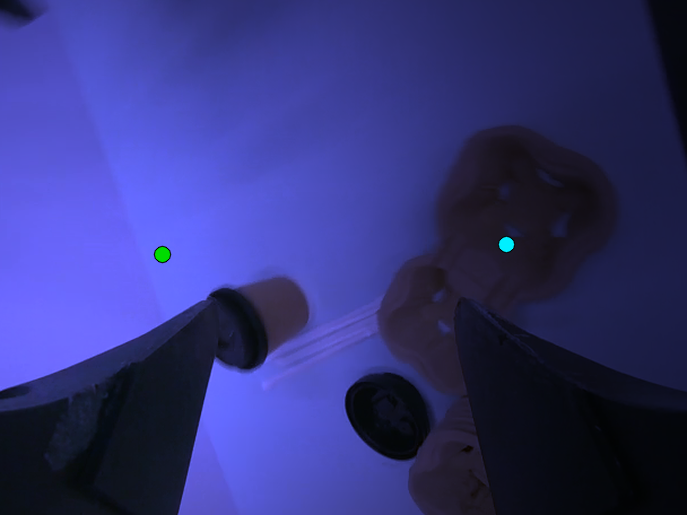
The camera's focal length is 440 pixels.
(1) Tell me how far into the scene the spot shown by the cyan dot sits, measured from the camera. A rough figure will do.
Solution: I'd say 32 centimeters.
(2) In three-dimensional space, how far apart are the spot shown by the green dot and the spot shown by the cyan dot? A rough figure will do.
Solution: I get 53 centimeters.
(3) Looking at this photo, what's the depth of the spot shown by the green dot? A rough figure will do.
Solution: Its depth is about 67 centimeters.
